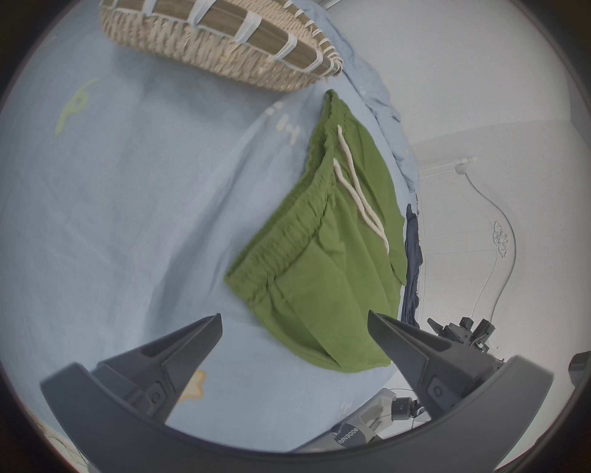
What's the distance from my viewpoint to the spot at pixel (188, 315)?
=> Roughly 89 mm from the viewpoint.
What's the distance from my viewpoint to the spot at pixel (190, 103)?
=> Roughly 93 mm from the viewpoint.
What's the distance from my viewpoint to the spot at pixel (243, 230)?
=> Roughly 126 mm from the viewpoint.
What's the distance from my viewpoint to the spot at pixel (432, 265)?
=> Roughly 791 mm from the viewpoint.
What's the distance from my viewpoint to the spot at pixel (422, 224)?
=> Roughly 943 mm from the viewpoint.
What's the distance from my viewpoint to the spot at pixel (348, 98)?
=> Roughly 335 mm from the viewpoint.
